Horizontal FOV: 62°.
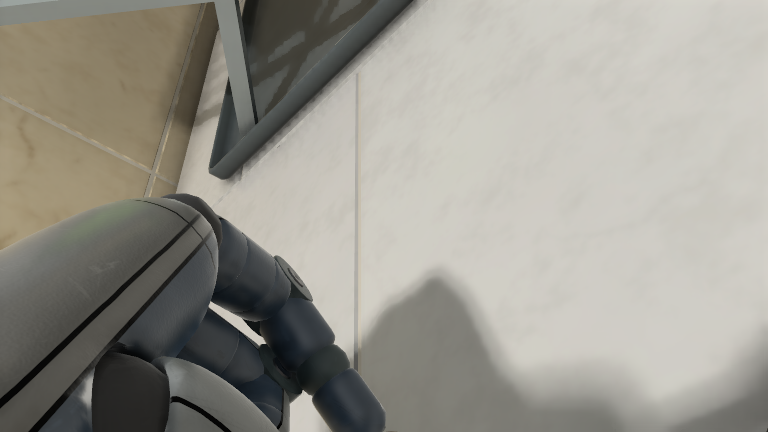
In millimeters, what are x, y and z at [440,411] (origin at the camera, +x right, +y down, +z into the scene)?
(19, 67, 220)

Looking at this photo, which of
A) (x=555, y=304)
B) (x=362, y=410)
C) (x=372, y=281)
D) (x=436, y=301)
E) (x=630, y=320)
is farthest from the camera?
(x=372, y=281)

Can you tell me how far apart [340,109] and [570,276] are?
22.5 cm

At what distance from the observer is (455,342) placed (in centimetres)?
22.9

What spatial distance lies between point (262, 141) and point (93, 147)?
0.189 m

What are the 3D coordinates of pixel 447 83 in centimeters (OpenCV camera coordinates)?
(3.1, -6.4, 31.2)

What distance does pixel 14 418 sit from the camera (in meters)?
0.062

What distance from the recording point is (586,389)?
0.595ft

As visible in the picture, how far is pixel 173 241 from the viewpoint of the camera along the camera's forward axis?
106 mm

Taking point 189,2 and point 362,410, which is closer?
point 362,410

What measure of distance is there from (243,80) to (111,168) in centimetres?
19.6

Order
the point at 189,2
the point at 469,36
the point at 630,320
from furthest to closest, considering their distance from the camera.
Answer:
the point at 189,2
the point at 469,36
the point at 630,320

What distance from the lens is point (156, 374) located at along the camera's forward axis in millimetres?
83

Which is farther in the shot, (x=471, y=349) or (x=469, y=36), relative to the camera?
(x=469, y=36)

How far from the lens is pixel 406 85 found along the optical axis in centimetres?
34.3

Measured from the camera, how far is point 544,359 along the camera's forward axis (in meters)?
0.197

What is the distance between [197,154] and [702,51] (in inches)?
18.61

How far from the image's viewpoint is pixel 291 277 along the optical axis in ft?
0.545

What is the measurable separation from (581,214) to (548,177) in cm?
2.4

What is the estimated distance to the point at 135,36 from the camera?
660 millimetres

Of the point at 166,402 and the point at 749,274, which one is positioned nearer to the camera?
the point at 166,402

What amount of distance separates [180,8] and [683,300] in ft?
2.285

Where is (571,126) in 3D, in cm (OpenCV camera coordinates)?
(6.8, -3.2, 23.3)
